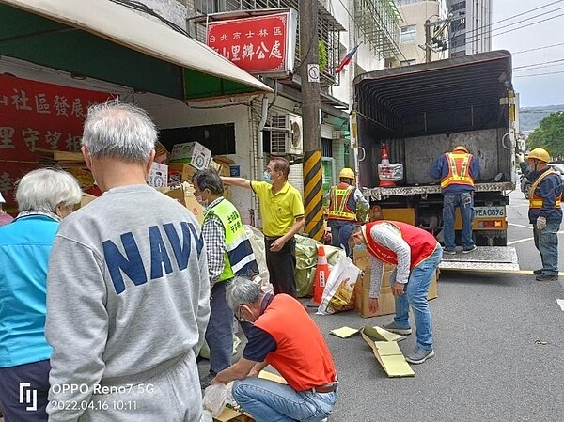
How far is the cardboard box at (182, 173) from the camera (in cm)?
589.1
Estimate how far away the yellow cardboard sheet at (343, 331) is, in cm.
457.0
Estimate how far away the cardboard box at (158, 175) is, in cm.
491.0
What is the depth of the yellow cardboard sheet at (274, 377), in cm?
307.6
